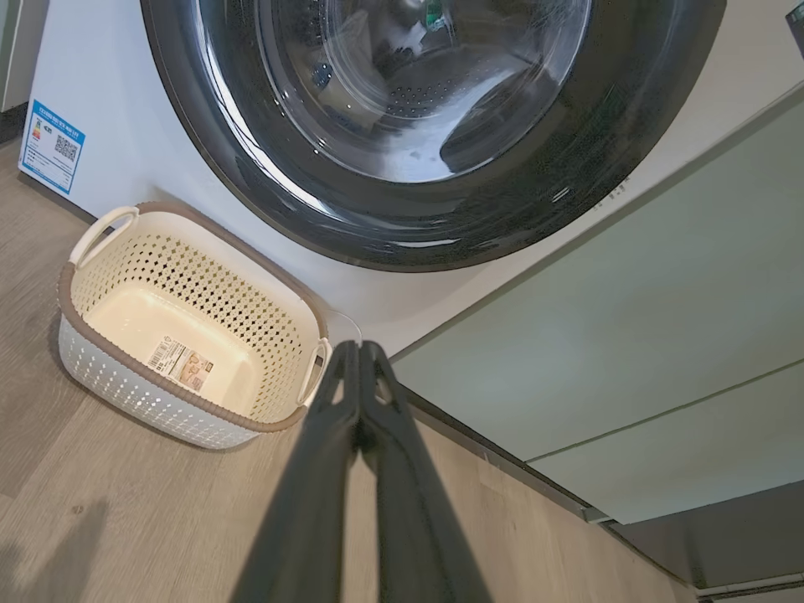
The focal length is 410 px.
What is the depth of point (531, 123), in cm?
39.7
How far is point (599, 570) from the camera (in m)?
0.97
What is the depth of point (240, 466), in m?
0.55
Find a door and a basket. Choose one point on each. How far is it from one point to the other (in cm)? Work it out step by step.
Door: at (412, 227), depth ≈ 47.1 cm
Basket: at (161, 284), depth ≈ 60.1 cm
Difference across the image ≈ 35.8 cm
Depth difference = 60.1 − 47.1 = 13.0 cm
Straight-line distance = √(difference across the image² + depth difference²) = √(35.8² + 13.0²) = 38.1 cm
